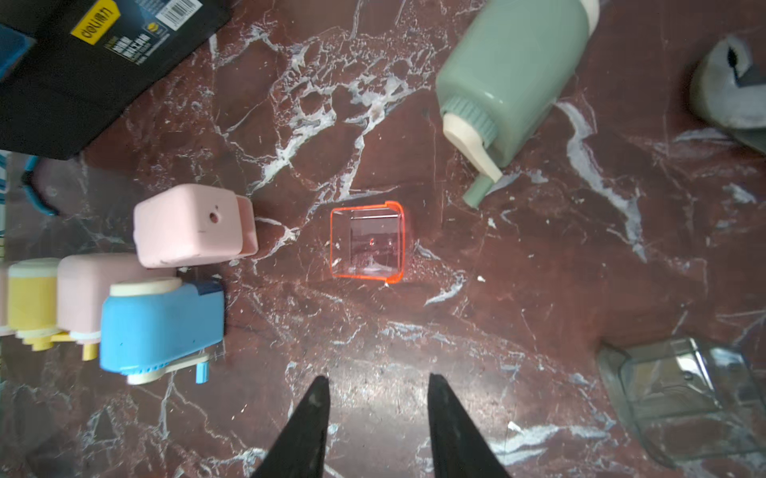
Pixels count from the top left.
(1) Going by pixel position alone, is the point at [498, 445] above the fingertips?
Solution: Nope.
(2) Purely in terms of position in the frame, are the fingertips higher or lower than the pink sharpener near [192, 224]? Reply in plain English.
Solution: In the frame, the fingertips appear lower than the pink sharpener near [192, 224].
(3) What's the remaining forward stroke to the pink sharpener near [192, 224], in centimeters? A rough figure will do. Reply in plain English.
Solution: The along-axis distance from the fingertips to the pink sharpener near [192, 224] works out to 12 cm.
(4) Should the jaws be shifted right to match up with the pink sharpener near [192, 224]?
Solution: Nope.
